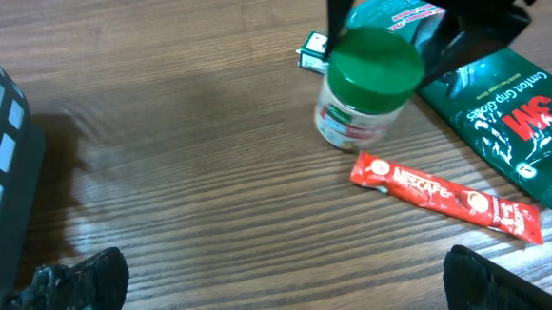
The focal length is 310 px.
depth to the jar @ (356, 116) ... 226 millimetres
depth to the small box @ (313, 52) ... 305 millimetres
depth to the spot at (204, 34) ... 351 millimetres
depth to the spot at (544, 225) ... 240 millimetres
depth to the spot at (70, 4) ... 379 millimetres
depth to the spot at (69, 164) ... 272 millimetres
